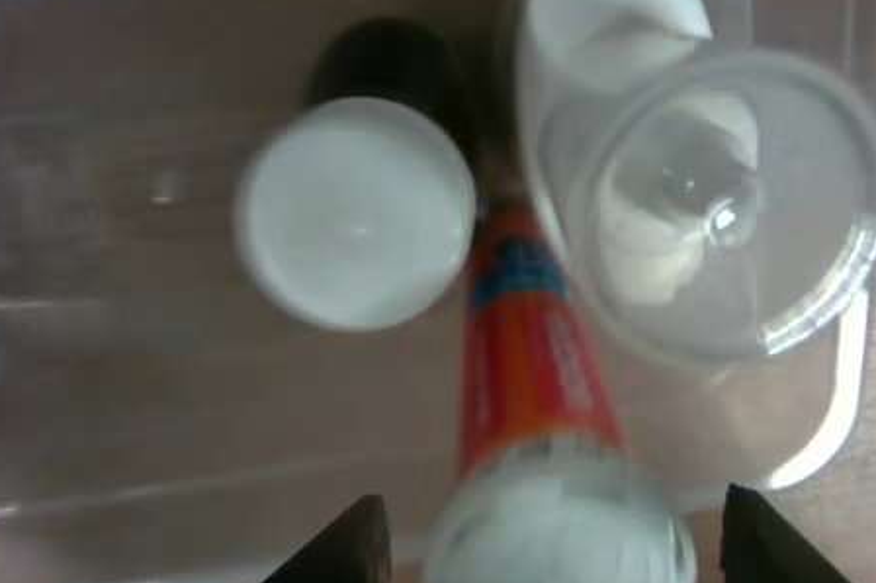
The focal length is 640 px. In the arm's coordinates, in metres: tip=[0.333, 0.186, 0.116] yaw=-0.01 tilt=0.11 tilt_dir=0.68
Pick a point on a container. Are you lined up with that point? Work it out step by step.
Container: at (157, 427)
Going straight down, the gripper lands at: (530, 530)
Offset right in the picture ≈ -0.121 m
Offset up in the picture ≈ -0.054 m (as if seen from straight overhead; perspective puts the point's pixel above the landing spot)
Picture right, in the arm's axes = (cos(yaw), sin(yaw)) = (cos(-0.01), sin(-0.01)) = (1.000, -0.010)
Picture up, in the arm's axes = (-sin(yaw), cos(yaw)) = (0.010, 1.000)
Move = offset right * picture right + offset up * picture up = -0.121 * (1.000, -0.010) + (-0.054) * (0.010, 1.000) = (-0.122, -0.053) m
Goal = tip + move = (0.333, 0.186) + (-0.122, -0.053) = (0.211, 0.133) m
Length of the move = sqrt((-0.122)^2 + (-0.053)^2) = 0.133 m
Lined up (within 0.02 m)? 0.133 >= 0.02, so no
